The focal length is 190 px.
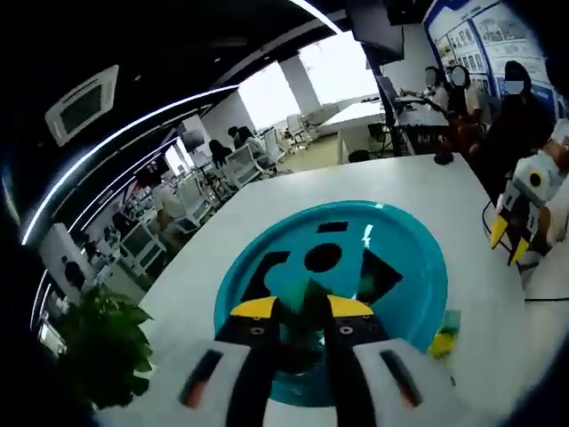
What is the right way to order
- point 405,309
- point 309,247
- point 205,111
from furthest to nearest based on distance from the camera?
point 205,111, point 309,247, point 405,309

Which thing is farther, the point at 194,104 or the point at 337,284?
the point at 194,104

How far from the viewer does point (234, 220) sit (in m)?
0.80

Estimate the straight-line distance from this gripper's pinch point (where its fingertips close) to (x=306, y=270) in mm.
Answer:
35

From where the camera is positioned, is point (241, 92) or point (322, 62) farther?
point (241, 92)

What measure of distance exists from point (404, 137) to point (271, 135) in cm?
218.6

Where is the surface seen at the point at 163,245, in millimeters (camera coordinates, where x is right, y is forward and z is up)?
(-1802, 2037, -395)

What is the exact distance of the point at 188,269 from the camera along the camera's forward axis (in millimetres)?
618

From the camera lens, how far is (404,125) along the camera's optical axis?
670 millimetres

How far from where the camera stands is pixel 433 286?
0.09m

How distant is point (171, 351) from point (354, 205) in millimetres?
571

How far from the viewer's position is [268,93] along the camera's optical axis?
4.37 m

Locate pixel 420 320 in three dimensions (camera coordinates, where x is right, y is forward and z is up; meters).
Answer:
(0.072, 0.080, -0.061)

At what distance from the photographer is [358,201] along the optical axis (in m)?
0.19

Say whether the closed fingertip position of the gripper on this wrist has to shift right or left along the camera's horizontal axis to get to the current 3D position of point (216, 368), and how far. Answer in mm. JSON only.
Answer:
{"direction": "left", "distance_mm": 25}

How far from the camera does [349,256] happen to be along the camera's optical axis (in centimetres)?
14.9

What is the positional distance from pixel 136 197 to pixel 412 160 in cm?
651.2

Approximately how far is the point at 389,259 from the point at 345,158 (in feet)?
8.52

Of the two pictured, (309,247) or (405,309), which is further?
(309,247)

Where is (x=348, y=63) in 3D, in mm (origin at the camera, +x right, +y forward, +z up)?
(1203, 3184, 3588)

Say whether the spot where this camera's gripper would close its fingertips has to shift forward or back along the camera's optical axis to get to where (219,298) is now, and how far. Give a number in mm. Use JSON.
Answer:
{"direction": "forward", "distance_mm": 37}

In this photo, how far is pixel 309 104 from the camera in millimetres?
4184

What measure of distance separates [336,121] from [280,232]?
2213 mm

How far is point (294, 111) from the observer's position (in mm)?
4462

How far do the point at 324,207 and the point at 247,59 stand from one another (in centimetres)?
498.9

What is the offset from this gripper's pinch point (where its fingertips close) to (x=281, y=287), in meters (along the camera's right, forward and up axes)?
(-0.011, 0.027, -0.010)

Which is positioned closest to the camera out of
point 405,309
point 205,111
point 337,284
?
point 405,309
